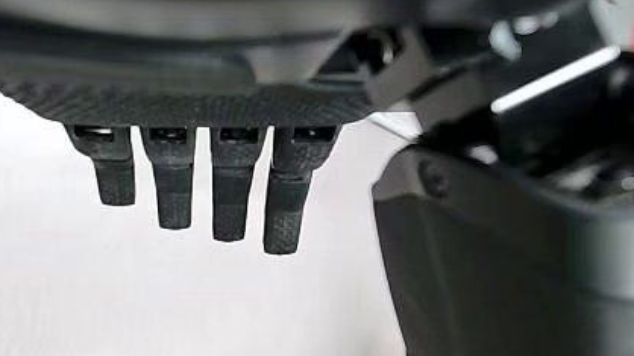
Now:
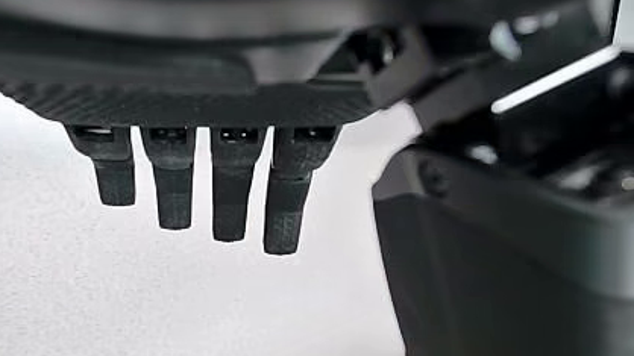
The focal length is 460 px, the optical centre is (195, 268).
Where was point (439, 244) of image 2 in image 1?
on the gripper
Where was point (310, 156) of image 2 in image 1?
on the gripper
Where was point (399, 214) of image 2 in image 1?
on the gripper
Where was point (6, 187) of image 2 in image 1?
out of view
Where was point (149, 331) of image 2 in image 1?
out of view
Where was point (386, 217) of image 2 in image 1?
on the gripper
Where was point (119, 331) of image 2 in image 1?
out of view
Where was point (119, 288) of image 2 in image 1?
out of view
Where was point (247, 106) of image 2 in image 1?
on the gripper
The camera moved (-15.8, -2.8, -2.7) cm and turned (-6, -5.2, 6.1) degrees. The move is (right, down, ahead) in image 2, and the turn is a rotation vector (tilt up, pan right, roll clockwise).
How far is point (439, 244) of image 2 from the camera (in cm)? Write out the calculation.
Same point in image 1: it moves with the camera, so can't triangulate
Estimated depth ≈ 7.1 cm
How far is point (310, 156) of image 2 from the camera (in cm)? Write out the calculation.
Same point in image 1: it moves with the camera, so can't triangulate
Estimated depth ≈ 12.2 cm
